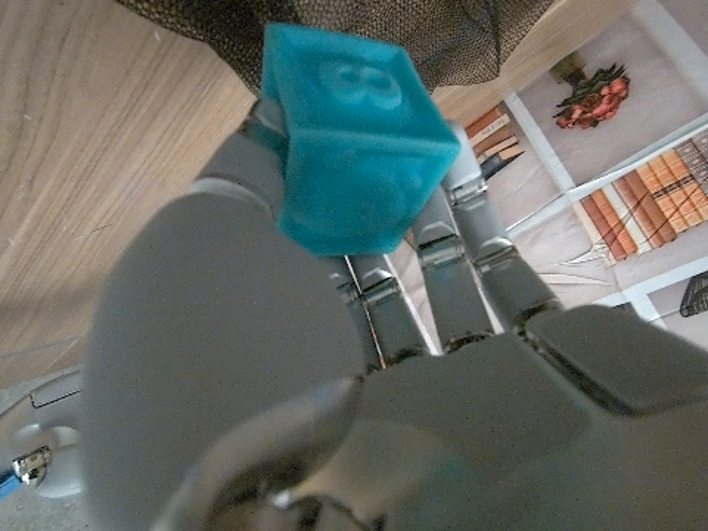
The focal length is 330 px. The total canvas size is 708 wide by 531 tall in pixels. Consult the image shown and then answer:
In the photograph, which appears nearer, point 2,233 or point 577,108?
point 2,233

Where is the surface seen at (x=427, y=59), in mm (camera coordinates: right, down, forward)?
(76, -199, 356)

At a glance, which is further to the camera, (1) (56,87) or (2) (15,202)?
(2) (15,202)

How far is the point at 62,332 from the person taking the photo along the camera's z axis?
52.6 centimetres

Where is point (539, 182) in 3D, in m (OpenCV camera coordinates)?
(0.300, -0.124, 0.552)

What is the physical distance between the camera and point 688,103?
0.467m

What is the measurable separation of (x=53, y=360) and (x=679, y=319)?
42.10 inches

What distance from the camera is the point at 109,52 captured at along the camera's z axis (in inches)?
7.52

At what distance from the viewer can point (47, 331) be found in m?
0.494

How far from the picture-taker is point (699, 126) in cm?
46.3

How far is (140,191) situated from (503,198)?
0.534 metres

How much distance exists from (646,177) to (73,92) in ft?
2.165

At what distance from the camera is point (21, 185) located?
240 millimetres

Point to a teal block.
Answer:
(356, 140)

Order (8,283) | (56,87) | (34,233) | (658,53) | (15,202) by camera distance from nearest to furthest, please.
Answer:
1. (56,87)
2. (15,202)
3. (34,233)
4. (8,283)
5. (658,53)

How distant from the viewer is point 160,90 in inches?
9.07

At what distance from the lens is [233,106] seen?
0.279 metres

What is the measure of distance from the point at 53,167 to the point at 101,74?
91 mm
